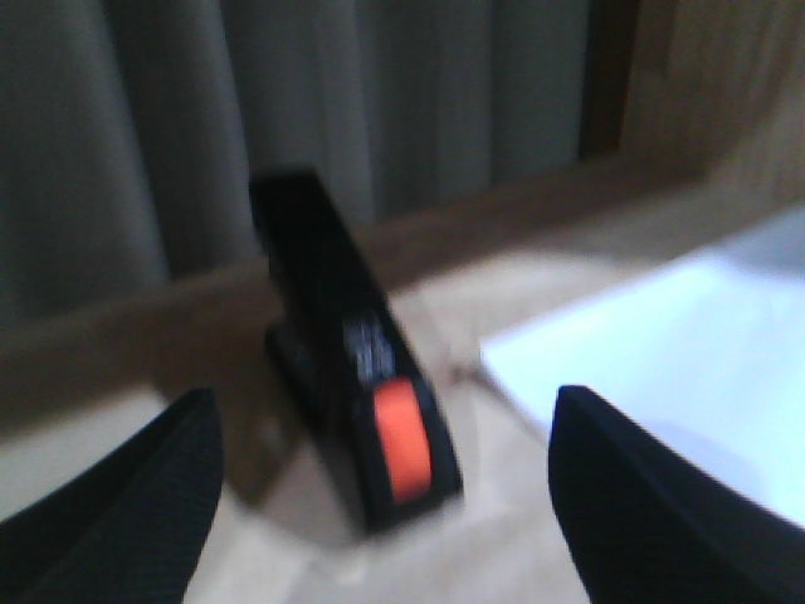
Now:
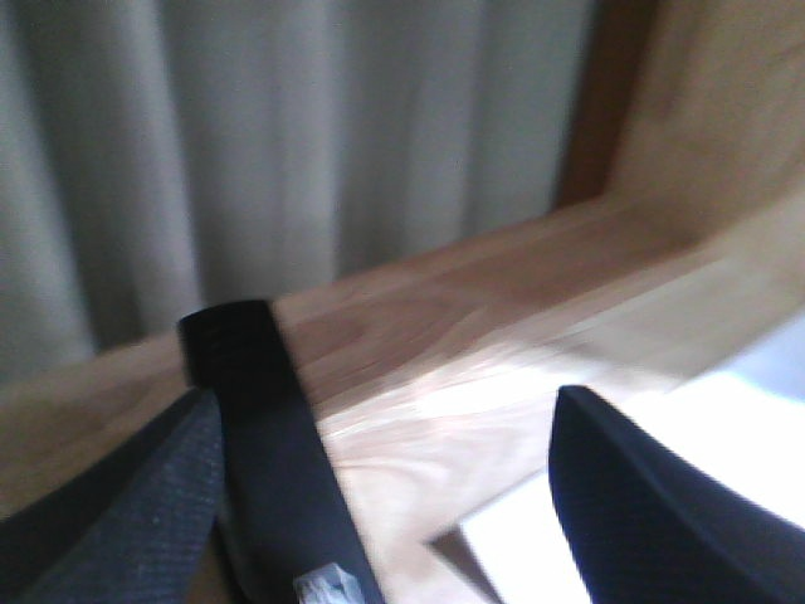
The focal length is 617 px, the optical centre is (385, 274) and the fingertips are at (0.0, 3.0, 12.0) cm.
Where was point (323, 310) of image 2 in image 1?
[368, 241]
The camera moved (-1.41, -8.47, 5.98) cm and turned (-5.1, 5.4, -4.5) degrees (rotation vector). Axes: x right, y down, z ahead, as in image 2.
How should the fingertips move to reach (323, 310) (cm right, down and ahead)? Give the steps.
Match in image 1: (368, 241)
Lens distortion: small
Corrected for the turn = (368, 241) rotated by (5.1, -5.4, 4.5) degrees = (314, 182)
Disparity in y = 182 - 310 = -128 px
Pixels from centre = 182 - 274 = -92 px
Depth = (focal length * move down - pixels from centre * move ahead) / disparity = (617 * (-8.47) - (-92) * 5.98) / (-128) = (-5225.99 - (-550.16)) / (-128) = -4675.83 / (-128) = 36.5 cm
Right of the camera = (x - centre x) * depth / focal length = (323 - 385) * 36.5 / 617 = -3.7 cm
Down from the camera = (y - centre y) * depth / focal length = (310 - 274) * 36.5 / 617 = 2.1 cm
From the fingertips = (right, down, depth) - fingertips = (-3.7, 2.1, 36.5) - (0.0, 3.0, 12.0) = (-3.7, -0.9, 24.5) cm
Between the fingers? no
